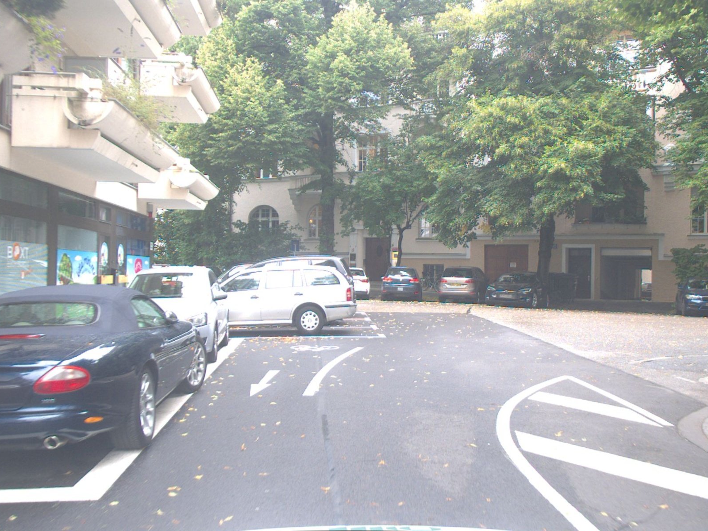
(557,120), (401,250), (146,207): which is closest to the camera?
(146,207)

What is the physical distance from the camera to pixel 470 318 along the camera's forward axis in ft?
66.1

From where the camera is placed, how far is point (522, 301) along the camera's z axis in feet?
92.2

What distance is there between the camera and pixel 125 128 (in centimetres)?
1244

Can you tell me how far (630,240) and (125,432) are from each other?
3492 cm

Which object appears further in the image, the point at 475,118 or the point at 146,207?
the point at 475,118

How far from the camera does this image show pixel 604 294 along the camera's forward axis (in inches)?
1513

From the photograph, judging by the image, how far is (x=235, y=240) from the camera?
3805cm

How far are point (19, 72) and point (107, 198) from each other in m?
9.03

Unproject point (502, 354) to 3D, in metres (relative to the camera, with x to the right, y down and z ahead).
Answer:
(2.55, 1.47, 12.36)

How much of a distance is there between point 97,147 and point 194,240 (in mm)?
29335

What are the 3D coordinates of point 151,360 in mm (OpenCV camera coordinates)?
(-1655, 744, 5836)

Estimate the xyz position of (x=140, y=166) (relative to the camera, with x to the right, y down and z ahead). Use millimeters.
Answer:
(-4341, -1911, 14431)

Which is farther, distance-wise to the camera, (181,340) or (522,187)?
(522,187)

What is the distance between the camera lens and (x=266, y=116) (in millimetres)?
29222

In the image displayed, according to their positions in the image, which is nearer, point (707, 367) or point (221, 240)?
point (707, 367)

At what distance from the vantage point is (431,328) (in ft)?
55.3

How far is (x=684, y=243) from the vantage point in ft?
116

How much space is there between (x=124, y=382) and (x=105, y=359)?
0.28 m

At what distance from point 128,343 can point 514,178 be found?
74.4ft

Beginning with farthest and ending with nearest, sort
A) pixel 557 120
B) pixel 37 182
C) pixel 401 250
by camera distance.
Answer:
1. pixel 401 250
2. pixel 557 120
3. pixel 37 182

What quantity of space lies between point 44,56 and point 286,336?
8282 millimetres

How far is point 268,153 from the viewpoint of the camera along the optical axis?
36620 millimetres
